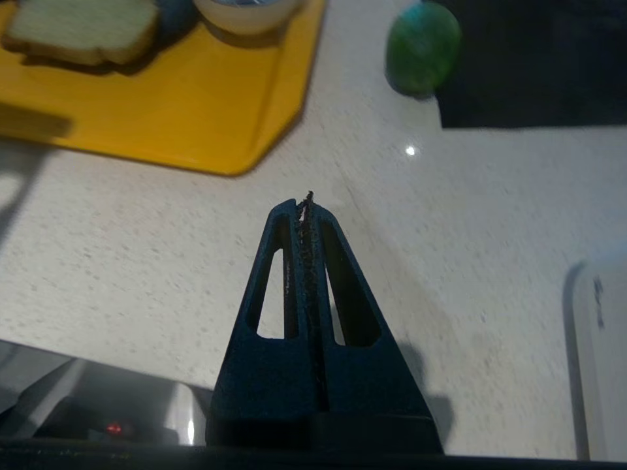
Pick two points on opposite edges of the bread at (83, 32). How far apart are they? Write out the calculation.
True size ≈ 14.1 cm
Opposite edges: (4, 32), (155, 32)
Size in the image = 155 - 4 = 151 px
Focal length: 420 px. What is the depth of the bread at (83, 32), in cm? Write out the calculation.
Distance from the camera = focal length * true size / size in the image = 420 * 14.1 / 151 = 39.2 cm
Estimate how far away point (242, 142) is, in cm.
37.9
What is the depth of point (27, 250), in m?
0.34
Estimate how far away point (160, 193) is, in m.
0.36
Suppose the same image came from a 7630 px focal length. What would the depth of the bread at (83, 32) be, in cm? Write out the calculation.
Distance from the camera = focal length * true size / size in the image = 7630 * 14.1 / 151 = 712.5 cm
